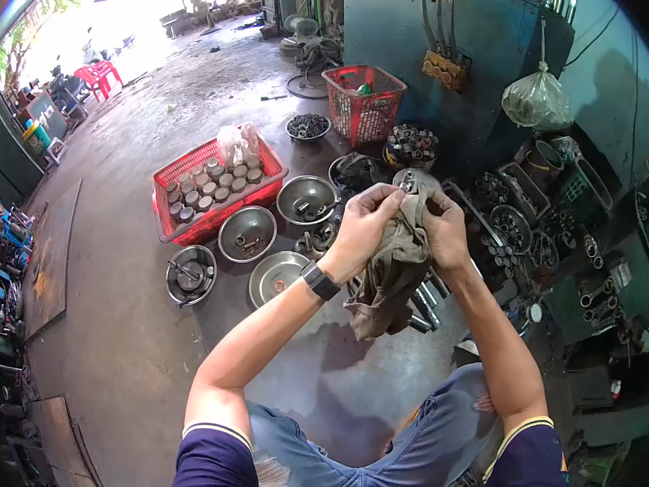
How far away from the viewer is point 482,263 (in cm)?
69.3

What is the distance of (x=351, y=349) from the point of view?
2.092 feet

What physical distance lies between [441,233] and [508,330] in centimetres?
15.4

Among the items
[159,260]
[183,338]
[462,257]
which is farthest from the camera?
[159,260]

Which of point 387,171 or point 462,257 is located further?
point 387,171

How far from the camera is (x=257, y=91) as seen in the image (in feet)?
4.090

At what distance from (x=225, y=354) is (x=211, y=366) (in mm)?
27

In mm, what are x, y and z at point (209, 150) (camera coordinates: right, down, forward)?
(-449, -365, 854)

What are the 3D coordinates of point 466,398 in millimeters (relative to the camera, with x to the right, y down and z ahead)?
(203, 219, 260)

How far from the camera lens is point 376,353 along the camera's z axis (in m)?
0.628

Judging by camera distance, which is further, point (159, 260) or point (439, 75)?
point (159, 260)

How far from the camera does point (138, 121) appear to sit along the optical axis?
4.143 feet

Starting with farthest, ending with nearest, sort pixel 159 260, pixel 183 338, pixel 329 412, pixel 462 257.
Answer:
pixel 159 260 → pixel 183 338 → pixel 329 412 → pixel 462 257

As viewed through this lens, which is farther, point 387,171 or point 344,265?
point 387,171

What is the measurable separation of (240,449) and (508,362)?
0.319m

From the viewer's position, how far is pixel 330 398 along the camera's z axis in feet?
1.944

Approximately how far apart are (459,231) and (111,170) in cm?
172.5

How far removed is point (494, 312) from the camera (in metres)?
0.248

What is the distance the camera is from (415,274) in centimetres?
34.6

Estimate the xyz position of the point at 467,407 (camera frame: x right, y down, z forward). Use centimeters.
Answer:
(20.4, 23.2, 25.2)

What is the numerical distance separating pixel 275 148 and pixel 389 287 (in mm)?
862

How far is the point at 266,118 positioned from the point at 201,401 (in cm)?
122.1

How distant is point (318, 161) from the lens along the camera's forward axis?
3.170 feet
